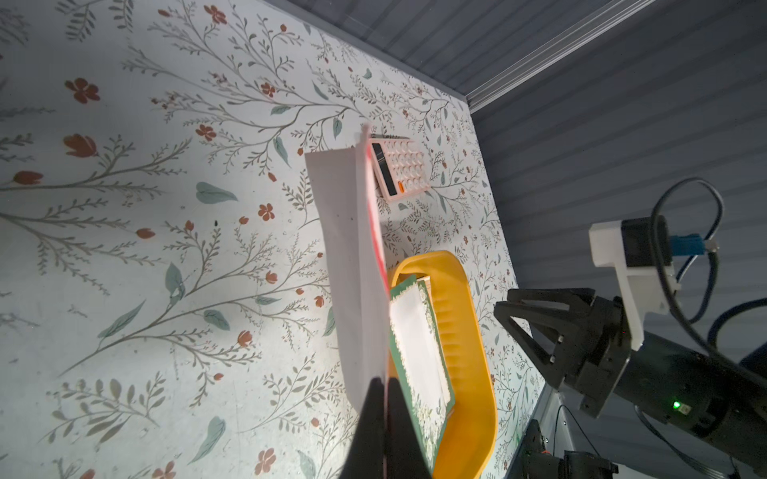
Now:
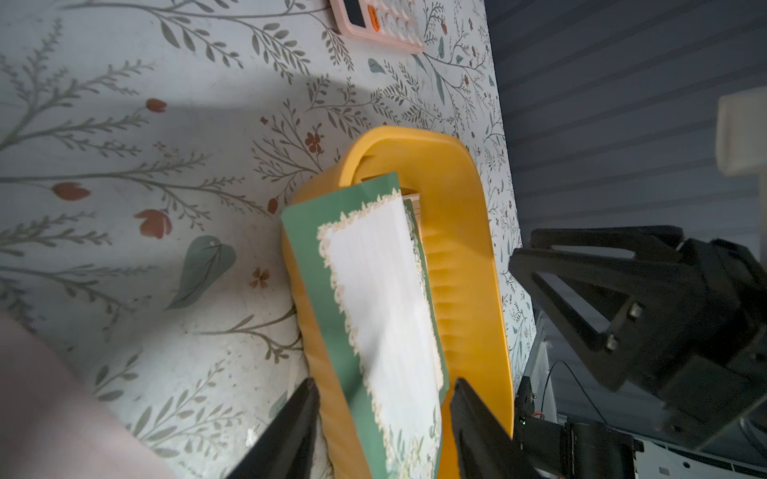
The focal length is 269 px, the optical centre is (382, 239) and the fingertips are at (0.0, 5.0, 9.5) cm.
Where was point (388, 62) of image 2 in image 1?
[409, 201]
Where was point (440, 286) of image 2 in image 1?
[445, 333]
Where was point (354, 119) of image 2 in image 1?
[392, 238]
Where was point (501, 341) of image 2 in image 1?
[484, 366]
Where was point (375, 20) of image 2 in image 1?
[402, 188]
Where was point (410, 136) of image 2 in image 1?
[423, 257]
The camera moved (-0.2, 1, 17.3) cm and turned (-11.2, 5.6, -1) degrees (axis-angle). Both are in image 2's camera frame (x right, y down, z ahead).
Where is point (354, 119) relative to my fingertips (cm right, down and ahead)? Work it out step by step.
In image 1: (392, 238)
Lens distortion: small, but non-square pixels can throw off triangulation
Depth ~ 20.3 cm
Right of the camera ~ -2.1 cm
Down from the camera ~ -8.5 cm
From the fingertips = (right, down, depth) - fingertips = (-2.1, -8.5, 20.3) - (0.0, 5.0, 9.5) = (-2.1, -13.5, 10.8) cm
Between the fingers? no
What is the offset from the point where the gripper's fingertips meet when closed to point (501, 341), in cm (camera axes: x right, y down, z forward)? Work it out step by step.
In image 1: (484, 366)
Lens distortion: small
Corrected for the turn = (484, 366) rotated by (11.2, -5.6, 1) degrees = (448, 305)
Parallax in x = 448 - 501 = -53 px
Pixels from centre = 448 - 382 = 66 px
Depth = (focal length * move right - pixels from centre * move ahead) / parallax = (269 * (-0.2) - 66 * 17.3) / (-53) = (-53.8 - 1141.8) / (-53) = -1195.6 / (-53) = 22.6 cm
Right of the camera ~ 9.9 cm
Down from the camera ~ 8.0 cm
From the fingertips = (right, down, depth) - fingertips = (9.9, 8.0, 22.6) - (0.0, 5.0, 9.5) = (9.9, 3.0, 13.1) cm
Between the fingers? no
